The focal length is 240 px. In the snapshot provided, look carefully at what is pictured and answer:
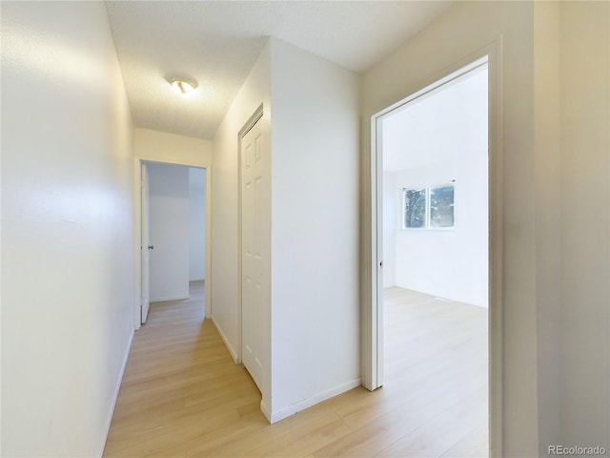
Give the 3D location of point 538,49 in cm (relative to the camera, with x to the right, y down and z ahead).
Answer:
(102, -78, 104)

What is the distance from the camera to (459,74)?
1.33m

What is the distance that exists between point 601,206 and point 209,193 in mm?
3492

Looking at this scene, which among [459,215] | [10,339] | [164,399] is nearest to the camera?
[10,339]

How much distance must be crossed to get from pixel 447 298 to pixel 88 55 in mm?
5182

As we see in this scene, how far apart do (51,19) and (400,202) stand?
528cm

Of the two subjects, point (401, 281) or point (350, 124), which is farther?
point (401, 281)

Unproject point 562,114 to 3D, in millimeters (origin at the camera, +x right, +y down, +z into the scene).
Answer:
(1199, -530, 1109)

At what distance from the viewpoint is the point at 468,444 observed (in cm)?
138

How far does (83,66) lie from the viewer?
103cm

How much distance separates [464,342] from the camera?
2.65 metres

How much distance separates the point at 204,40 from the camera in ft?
5.21

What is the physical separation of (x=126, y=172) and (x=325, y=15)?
2.12 m

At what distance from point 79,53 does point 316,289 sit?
1705 millimetres

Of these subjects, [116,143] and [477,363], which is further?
[477,363]

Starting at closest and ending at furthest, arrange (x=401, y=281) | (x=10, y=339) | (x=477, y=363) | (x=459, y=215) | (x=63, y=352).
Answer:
(x=10, y=339) → (x=63, y=352) → (x=477, y=363) → (x=459, y=215) → (x=401, y=281)

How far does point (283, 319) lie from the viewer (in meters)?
1.58

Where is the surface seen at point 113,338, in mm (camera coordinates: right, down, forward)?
(-1326, 757, 1655)

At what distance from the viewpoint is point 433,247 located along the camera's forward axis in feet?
15.0

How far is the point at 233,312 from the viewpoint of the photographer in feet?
7.83

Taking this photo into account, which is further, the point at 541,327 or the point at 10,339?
the point at 541,327

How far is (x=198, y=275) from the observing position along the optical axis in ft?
20.4

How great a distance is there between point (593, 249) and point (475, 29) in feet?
3.94
